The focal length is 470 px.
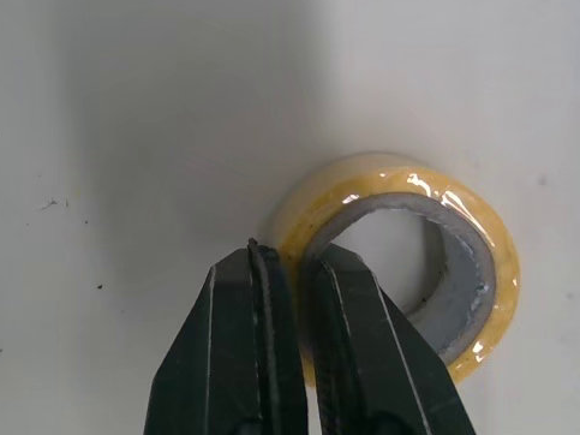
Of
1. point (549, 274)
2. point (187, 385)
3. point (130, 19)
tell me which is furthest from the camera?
point (549, 274)

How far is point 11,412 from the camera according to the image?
0.355 ft

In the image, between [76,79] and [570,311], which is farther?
[570,311]

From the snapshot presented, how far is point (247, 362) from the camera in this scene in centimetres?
6.3

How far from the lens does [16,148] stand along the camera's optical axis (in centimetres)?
9.3

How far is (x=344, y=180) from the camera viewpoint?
0.287 ft

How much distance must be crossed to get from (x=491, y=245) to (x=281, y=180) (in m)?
0.042

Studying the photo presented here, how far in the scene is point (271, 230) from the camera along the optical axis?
0.330ft

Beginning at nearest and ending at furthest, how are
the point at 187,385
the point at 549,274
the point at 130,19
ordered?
the point at 187,385
the point at 130,19
the point at 549,274

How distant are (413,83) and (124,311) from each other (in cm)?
7.9

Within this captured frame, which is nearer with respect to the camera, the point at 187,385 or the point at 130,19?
the point at 187,385

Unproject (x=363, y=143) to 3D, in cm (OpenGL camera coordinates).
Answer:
(1.5, 1.5, -9.9)

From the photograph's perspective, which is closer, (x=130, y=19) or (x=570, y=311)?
(x=130, y=19)

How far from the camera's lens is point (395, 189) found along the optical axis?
8.7cm

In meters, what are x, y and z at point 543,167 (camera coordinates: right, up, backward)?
(0.054, 0.011, -0.103)

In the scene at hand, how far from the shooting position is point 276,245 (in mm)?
91

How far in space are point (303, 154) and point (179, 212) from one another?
2.9cm

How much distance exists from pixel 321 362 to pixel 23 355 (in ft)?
0.236

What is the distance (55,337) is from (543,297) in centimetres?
11.2

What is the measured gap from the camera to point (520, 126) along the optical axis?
0.329 ft

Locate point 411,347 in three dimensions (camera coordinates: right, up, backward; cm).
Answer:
(1.7, -1.8, -6.8)

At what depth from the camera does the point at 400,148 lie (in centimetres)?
10.0
